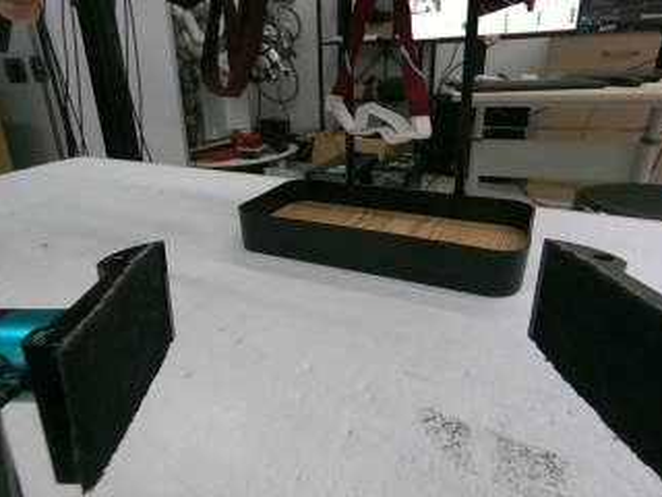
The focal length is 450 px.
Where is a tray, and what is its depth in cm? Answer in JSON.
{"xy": [383, 259], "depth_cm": 28.4}
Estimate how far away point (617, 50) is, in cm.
197.1
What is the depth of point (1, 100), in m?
2.077
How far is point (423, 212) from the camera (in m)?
0.360
